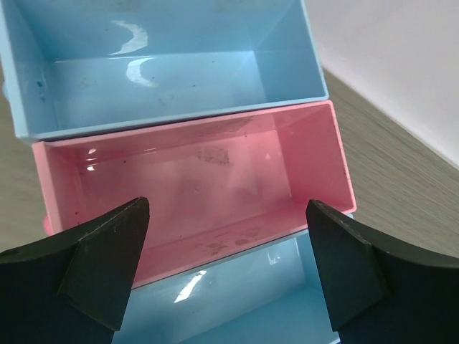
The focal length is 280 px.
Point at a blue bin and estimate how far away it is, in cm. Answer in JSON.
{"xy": [101, 66], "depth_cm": 19.6}
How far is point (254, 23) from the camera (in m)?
0.21
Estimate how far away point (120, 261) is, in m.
0.12
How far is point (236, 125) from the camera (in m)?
0.18
